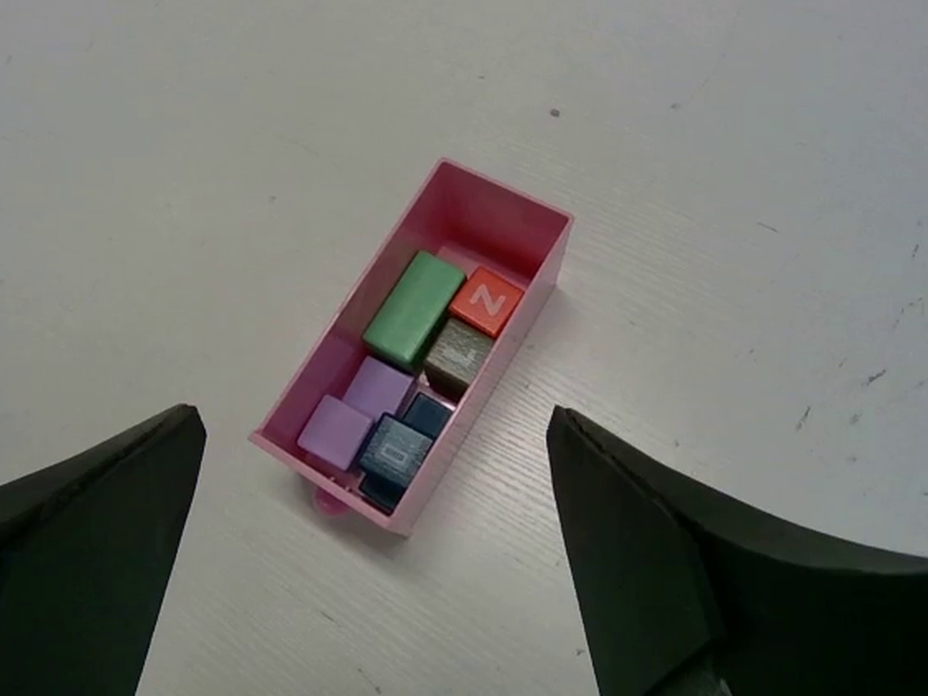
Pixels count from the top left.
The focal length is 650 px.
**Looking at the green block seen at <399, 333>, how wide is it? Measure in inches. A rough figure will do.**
1

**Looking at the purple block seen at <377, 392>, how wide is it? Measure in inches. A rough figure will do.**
1

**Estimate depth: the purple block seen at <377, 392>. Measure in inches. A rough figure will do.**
13

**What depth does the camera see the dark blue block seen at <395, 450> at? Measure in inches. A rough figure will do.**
12

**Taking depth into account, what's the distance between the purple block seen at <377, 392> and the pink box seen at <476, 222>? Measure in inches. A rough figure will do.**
4

